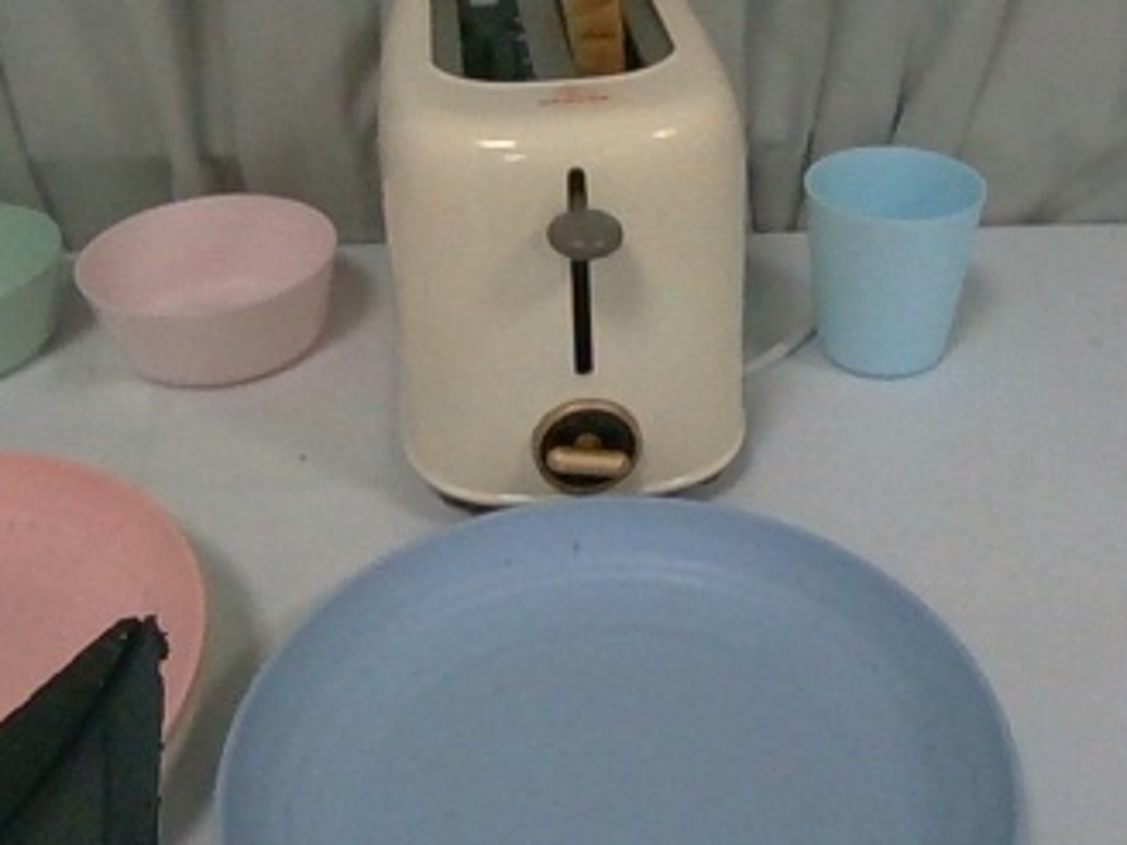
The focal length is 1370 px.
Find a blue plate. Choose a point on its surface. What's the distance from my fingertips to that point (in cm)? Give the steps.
Where the fingertips would meet: at (663, 626), depth ≈ 10.0 cm
Blue plate: at (616, 802), depth ≈ 40.2 cm
Ahead = object depth - fingertip depth = 40.2 - 10.0 = 30.2 cm
Right of the fingertips ≈ 1.0 cm
Down from the fingertips ≈ 12.0 cm
Total distance = √(ahead² + right² + down²) = √(30.2² + 1.0² + 12.0²) = 32.5 cm
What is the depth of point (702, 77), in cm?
48.0
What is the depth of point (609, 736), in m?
0.424
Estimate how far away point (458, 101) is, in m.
0.469
